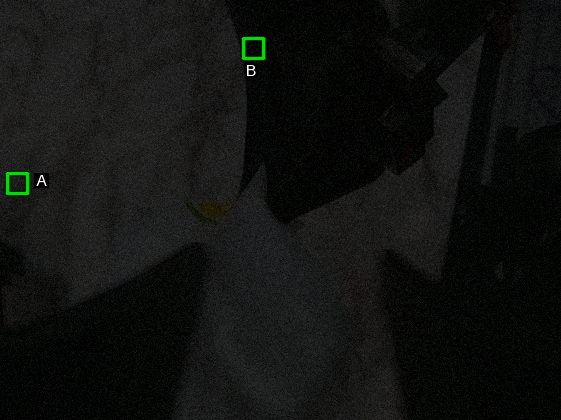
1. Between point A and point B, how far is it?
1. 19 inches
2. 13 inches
1.
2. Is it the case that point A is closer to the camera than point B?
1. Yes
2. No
2.
